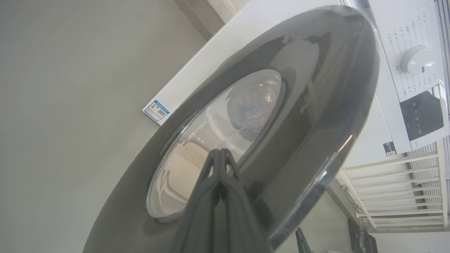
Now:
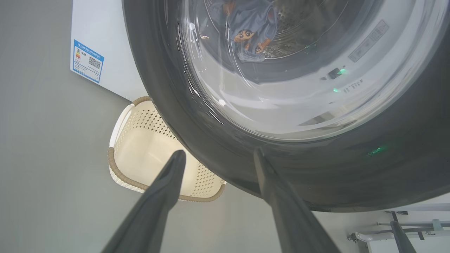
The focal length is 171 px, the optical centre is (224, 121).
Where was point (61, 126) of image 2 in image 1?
[134, 148]
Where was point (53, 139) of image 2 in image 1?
[129, 156]
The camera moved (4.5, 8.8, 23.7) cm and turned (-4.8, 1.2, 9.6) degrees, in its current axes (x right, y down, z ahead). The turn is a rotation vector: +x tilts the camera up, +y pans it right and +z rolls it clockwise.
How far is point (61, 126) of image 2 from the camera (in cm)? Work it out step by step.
Same point in image 1: (134, 148)
Lens distortion: too large to triangulate
Depth by eye ≈ 36.4 cm
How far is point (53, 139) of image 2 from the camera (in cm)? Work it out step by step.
Same point in image 1: (129, 156)
Lens distortion: too large to triangulate
Depth by eye ≈ 34.7 cm
